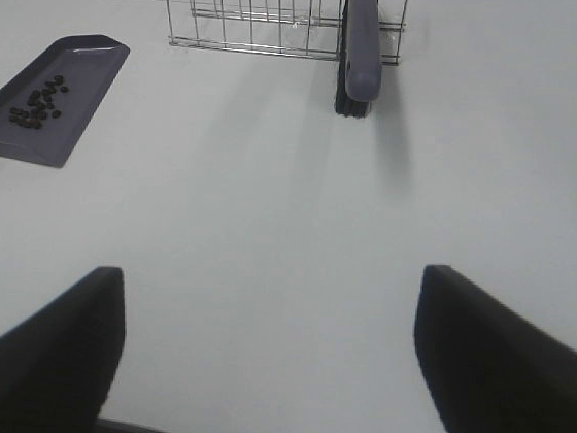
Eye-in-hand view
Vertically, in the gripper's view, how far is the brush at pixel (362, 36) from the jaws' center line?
0.020 metres up
